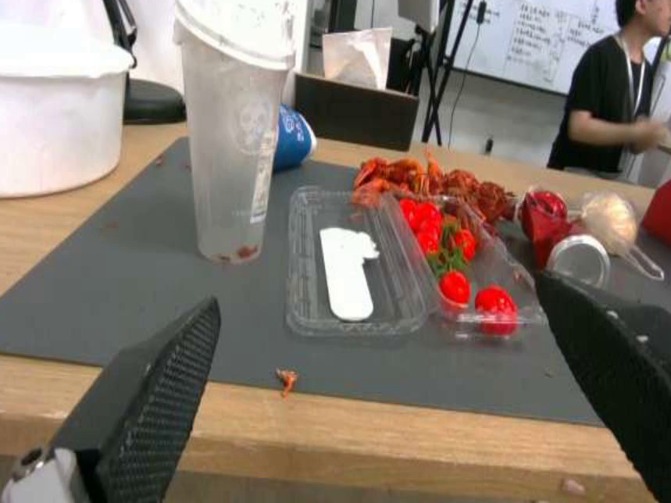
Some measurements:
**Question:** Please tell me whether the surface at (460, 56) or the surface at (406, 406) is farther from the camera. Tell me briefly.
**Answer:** The surface at (460, 56), I'd say.

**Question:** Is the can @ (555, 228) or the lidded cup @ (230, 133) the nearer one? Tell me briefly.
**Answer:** That would be the lidded cup.

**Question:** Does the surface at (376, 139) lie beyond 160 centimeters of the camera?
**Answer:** No.

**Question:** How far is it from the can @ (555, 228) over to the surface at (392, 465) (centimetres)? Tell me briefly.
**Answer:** Straight line: 29.1 centimeters.

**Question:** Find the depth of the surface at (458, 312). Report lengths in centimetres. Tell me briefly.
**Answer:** I'd say 27.1 centimeters.

